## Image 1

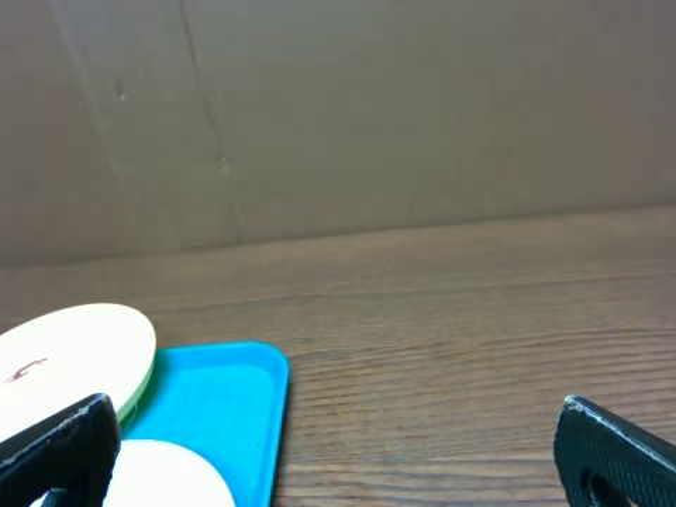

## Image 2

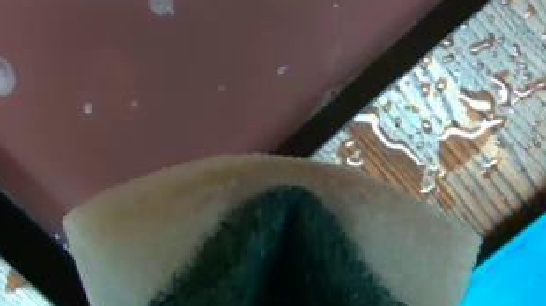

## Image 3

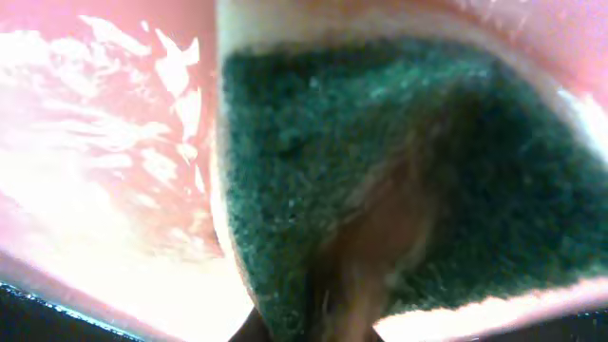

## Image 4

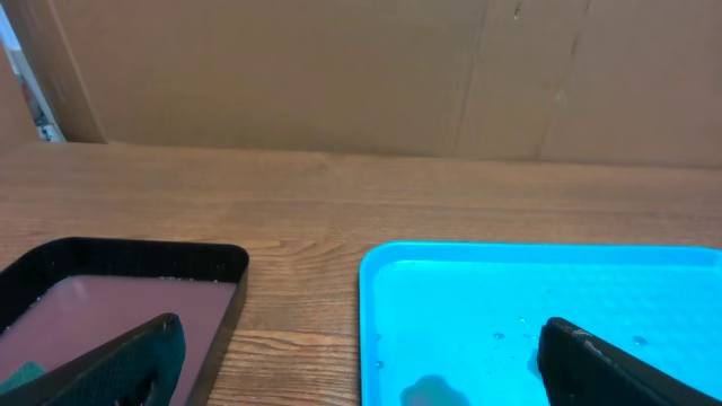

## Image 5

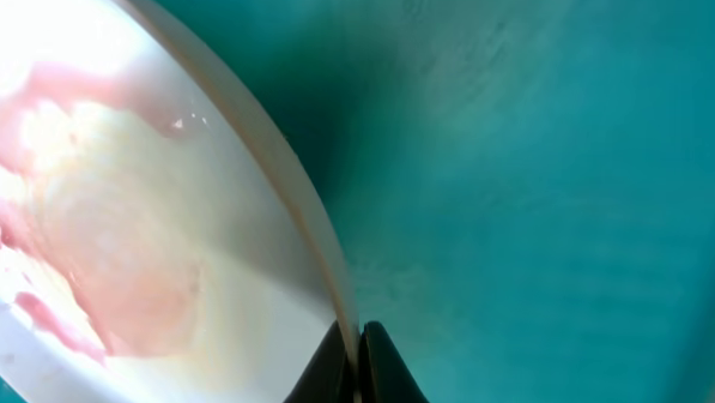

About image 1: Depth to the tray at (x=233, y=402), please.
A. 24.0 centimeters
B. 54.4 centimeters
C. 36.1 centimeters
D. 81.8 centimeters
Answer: C. 36.1 centimeters
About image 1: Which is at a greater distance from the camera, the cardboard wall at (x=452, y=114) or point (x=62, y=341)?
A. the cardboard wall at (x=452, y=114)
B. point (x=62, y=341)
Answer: A. the cardboard wall at (x=452, y=114)
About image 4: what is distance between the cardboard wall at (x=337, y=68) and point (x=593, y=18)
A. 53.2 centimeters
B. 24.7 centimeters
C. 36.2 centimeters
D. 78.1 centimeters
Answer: C. 36.2 centimeters
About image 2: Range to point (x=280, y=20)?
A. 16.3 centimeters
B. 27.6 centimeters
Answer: B. 27.6 centimeters
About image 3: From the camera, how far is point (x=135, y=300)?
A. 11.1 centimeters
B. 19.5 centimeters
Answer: A. 11.1 centimeters
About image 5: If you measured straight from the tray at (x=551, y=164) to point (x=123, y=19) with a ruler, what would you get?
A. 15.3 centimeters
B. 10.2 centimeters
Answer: A. 15.3 centimeters
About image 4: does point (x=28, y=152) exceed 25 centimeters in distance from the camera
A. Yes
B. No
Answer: A. Yes
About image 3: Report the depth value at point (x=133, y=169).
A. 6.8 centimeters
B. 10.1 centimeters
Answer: A. 6.8 centimeters
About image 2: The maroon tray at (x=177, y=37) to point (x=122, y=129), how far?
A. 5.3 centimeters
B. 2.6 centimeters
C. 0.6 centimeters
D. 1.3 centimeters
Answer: A. 5.3 centimeters
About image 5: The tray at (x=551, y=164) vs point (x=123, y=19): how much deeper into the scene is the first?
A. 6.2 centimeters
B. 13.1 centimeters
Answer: A. 6.2 centimeters
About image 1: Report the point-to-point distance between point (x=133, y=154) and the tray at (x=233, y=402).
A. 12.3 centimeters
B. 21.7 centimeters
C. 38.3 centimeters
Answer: C. 38.3 centimeters
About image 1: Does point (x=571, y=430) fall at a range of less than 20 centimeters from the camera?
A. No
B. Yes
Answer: B. Yes
